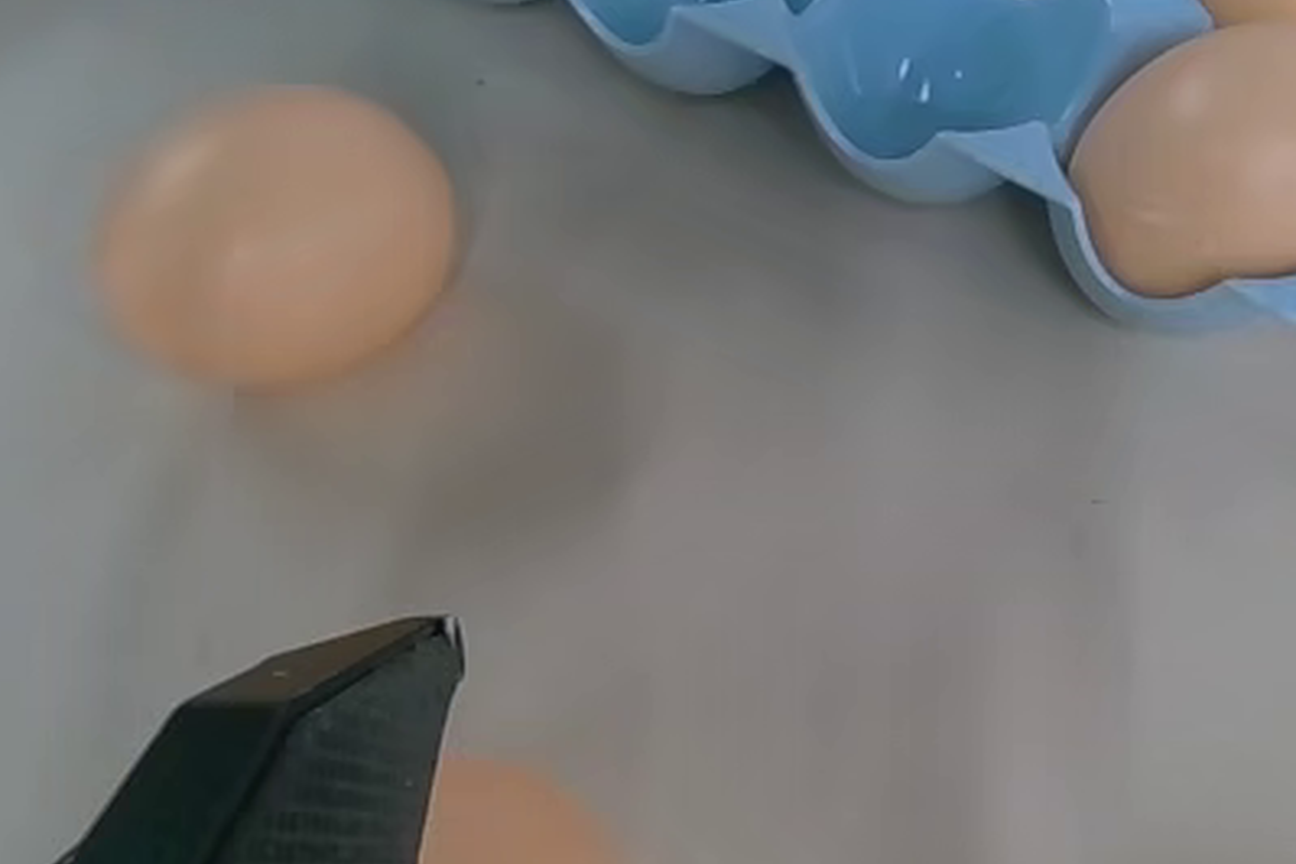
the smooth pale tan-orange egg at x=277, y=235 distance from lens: 0.176 m
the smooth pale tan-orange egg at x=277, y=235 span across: 0.048 m
